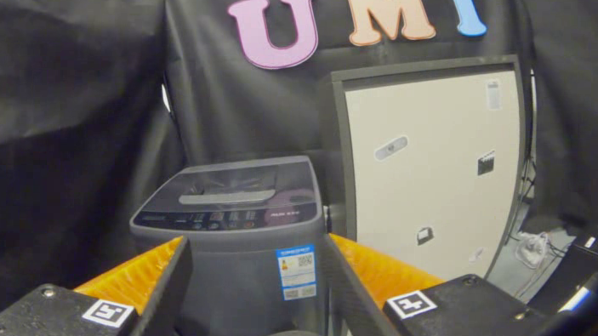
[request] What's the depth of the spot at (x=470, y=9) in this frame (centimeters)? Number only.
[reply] 24.0
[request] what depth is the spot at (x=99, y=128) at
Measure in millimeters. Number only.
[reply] 181
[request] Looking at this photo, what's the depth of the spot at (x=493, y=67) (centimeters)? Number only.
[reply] 12.5
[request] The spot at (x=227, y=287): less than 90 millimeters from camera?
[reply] No.
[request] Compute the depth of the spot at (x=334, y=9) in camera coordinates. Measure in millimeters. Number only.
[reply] 239
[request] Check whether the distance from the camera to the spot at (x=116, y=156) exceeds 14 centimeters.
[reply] Yes.
